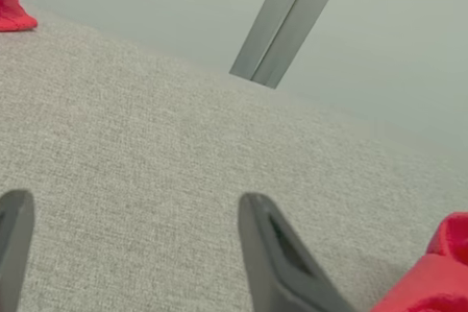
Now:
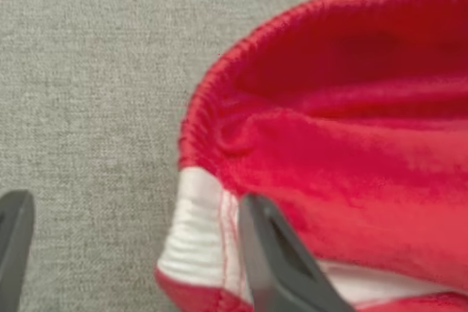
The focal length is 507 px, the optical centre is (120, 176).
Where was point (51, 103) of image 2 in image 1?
[30, 286]
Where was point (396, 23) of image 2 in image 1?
out of view
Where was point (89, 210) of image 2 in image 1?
out of view
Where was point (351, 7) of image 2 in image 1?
hidden
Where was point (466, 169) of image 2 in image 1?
out of view
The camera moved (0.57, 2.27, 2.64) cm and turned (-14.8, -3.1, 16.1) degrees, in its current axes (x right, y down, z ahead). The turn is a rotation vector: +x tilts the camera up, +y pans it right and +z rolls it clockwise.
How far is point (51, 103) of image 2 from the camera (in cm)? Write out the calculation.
In image 1: (30, 286)
Lens distortion: small
Without the rotation = (30, 286) rotated by (14.8, 3.1, -16.1) degrees = (75, 171)
Shift in y = 171 - 103 = 68 px
Pixels from centre = 171 - 176 = -5 px
Depth = (focal length * move down - pixels from centre * move ahead) / shift = (507 * 2.27 - (-5) * 2.64) / 68 = (1150.89 - (-13.2)) / 68 = 1164.09 / 68 = 17.1 cm
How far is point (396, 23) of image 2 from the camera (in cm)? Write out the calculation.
In image 1: out of view, so can't triangulate
Depth ≈ 11.7 cm
